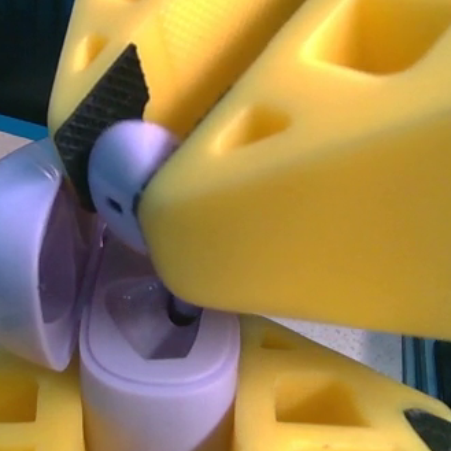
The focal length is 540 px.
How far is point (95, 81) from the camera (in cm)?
6.5
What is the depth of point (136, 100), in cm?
6.8
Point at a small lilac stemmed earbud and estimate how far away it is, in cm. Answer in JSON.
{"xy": [122, 172], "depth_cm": 5.6}
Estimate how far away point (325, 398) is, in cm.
6.7
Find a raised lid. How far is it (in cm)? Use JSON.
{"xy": [8, 251], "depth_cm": 5.9}
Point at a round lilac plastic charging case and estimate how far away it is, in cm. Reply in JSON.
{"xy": [152, 374], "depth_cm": 5.8}
